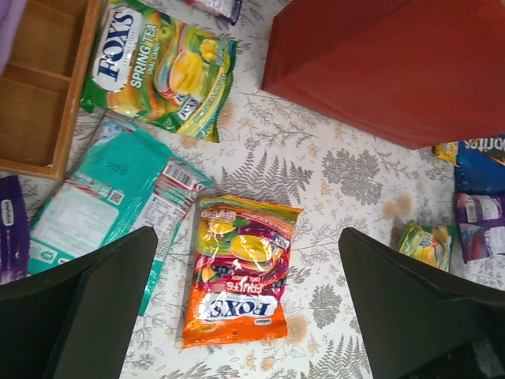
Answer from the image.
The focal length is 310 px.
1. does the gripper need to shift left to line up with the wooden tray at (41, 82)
yes
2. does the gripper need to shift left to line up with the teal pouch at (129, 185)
yes
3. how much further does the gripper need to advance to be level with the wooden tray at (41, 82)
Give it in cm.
17.8cm
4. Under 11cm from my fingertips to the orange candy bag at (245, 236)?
no
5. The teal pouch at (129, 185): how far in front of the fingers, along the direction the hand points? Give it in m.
0.126m
